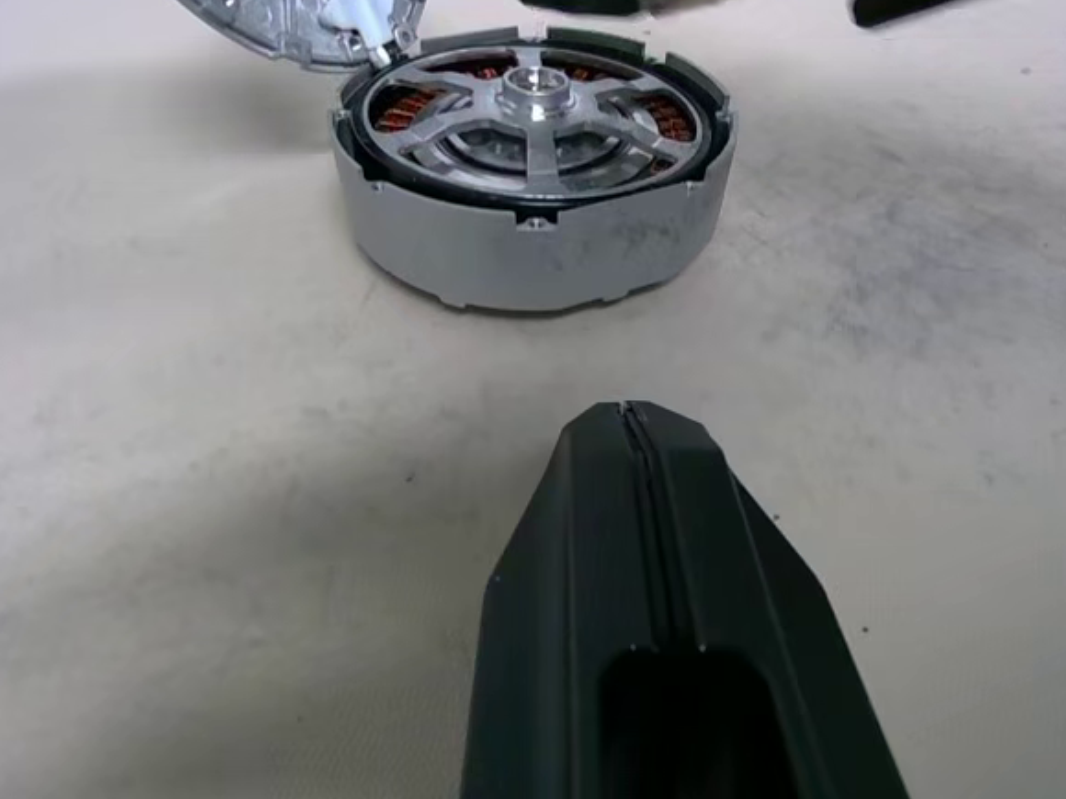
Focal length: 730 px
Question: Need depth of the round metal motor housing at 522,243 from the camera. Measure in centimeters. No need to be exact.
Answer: 14

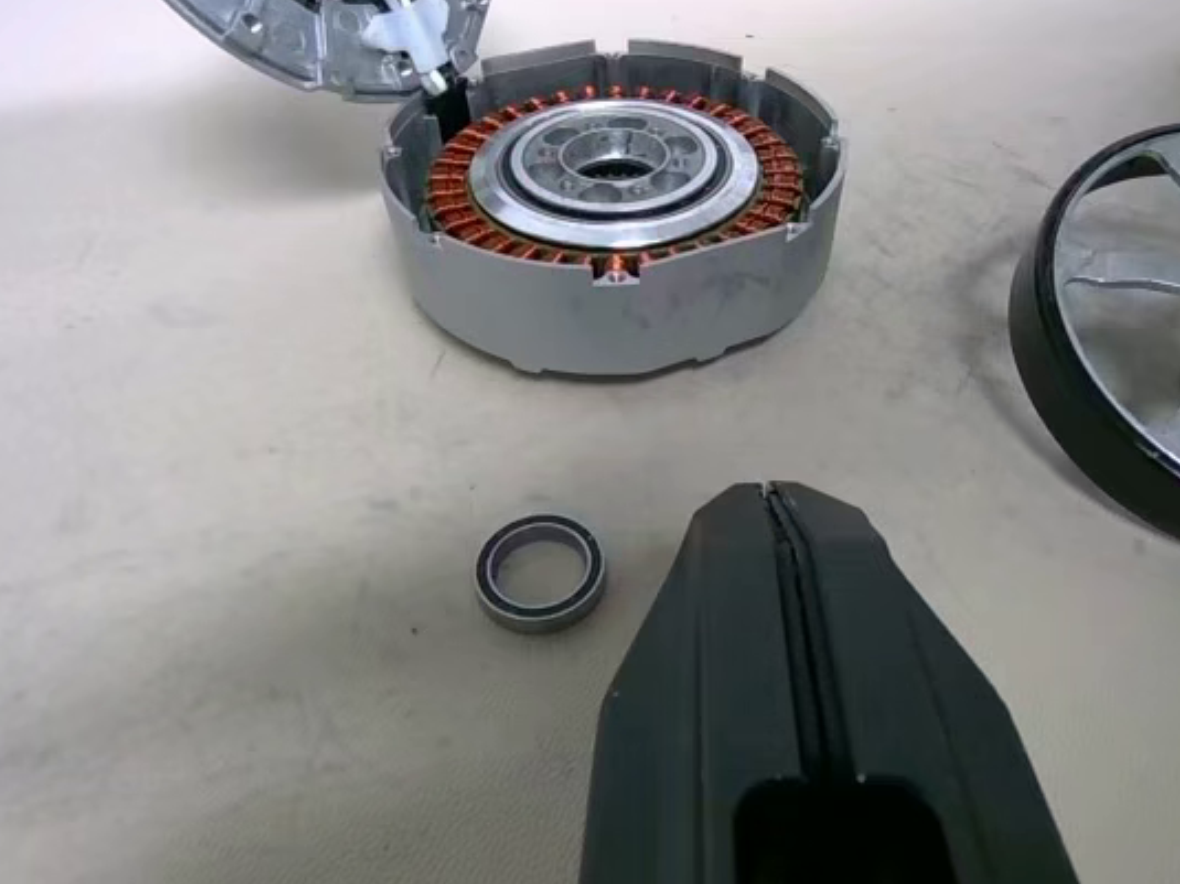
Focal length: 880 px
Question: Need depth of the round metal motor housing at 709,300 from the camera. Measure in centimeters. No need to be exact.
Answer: 16

